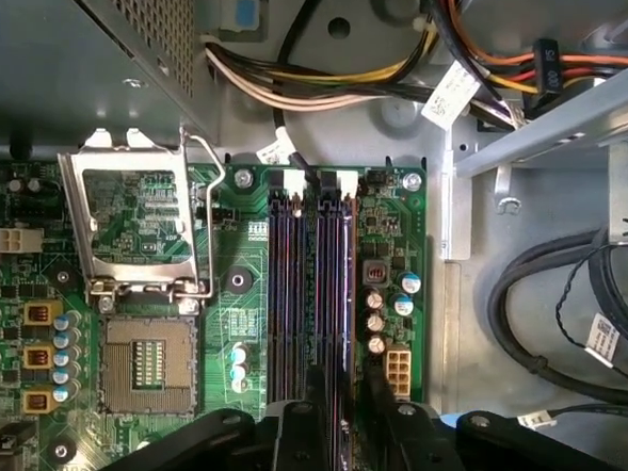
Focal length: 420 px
Q: Depth estimate for the spot at (127, 378), please. In m, please. Just the number.
A: 0.176
Q: Depth estimate for the ram near (335, 288), please. In m, please. Just the number.
A: 0.170
Q: Depth estimate for the spot at (580, 59), please. In m, please. Just the number.
A: 0.164
Q: Depth estimate for the spot at (293, 333), please. In m, please. Just the number.
A: 0.174
Q: Depth estimate for the spot at (76, 417), please. In m, please. Just the number.
A: 0.177
